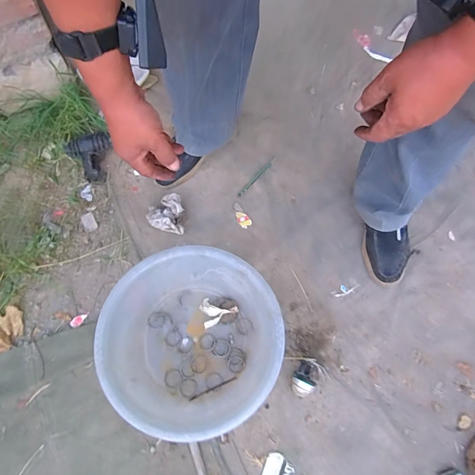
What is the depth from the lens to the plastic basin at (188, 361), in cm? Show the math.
Opposite edges: (189, 245), (189, 443)
Real size parallel to the image plane: about 39.3 cm
Size in the image = 443 - 245 = 198 px
Focal length: about 350 px
Distance = focal length * real size / size in the image = 350 * 39.3 / 198 = 69.5 cm
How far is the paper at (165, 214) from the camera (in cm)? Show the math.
Opposite edges: (172, 193), (172, 233)
Real size parallel to the image plane: about 9.7 cm
Size in the image = 233 - 193 = 40 px
Distance = focal length * real size / size in the image = 350 * 9.7 / 40 = 84.9 cm
